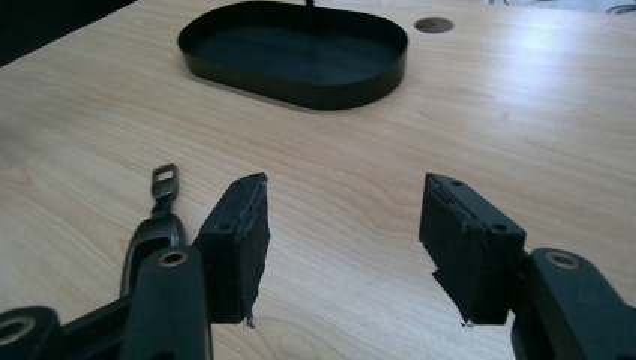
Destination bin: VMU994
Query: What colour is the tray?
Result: Black
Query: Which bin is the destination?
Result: Bin VMU994
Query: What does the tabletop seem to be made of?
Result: Wood
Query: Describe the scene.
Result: A two-jawed black gripper is open above a light wood-grain tabletop. A dark object with a loop at its end, resembling a key fob, lies by the left jaw. A rounded black tray sits further back, near a round hole in the table.
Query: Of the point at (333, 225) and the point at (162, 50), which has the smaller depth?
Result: The closer one is the point at (333, 225).
